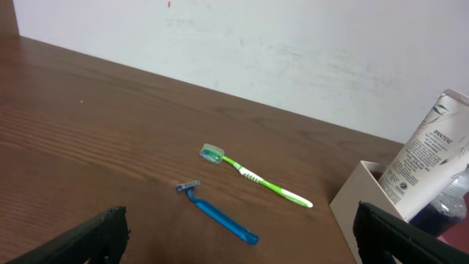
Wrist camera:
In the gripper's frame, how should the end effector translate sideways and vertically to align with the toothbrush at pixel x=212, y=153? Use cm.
left 4, then down 12
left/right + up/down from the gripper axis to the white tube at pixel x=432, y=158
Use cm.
right 20, then down 6
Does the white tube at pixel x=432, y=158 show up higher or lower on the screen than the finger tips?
higher
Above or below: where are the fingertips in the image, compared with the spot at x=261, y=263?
above
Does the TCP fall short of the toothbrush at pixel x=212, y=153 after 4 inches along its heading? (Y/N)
Y
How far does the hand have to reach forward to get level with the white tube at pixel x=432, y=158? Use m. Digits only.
0.13
